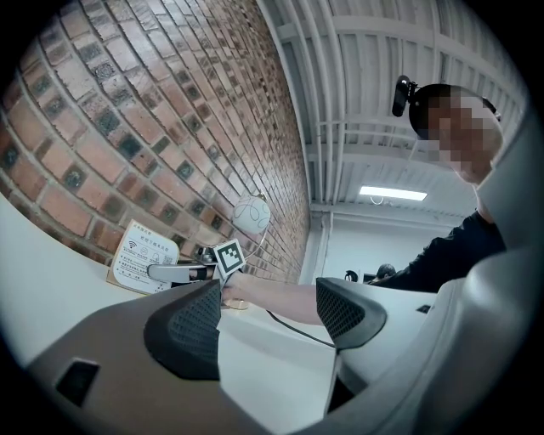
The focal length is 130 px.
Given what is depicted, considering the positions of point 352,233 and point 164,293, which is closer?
point 164,293

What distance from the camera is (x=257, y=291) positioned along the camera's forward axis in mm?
248

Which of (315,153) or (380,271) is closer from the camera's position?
(380,271)

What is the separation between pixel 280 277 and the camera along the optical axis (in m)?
1.309

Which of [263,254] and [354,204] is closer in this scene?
[263,254]

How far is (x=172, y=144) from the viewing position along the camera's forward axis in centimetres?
26.2

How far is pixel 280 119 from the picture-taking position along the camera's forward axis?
2.731 feet

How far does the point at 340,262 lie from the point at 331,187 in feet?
5.725

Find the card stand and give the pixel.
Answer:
[140,254]

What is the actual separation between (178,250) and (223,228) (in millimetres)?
247

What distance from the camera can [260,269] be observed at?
2.680ft

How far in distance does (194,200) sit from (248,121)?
0.448 metres

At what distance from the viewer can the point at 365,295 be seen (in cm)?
5.0

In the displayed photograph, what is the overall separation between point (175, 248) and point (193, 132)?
322 millimetres

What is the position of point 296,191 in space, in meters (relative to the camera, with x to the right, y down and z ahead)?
(0.320, -0.268, 1.469)

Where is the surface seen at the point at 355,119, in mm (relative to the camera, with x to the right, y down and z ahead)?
(1079, -1184, 1191)

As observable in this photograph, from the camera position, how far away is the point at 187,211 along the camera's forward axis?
1.095ft

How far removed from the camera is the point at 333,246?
286.5 cm
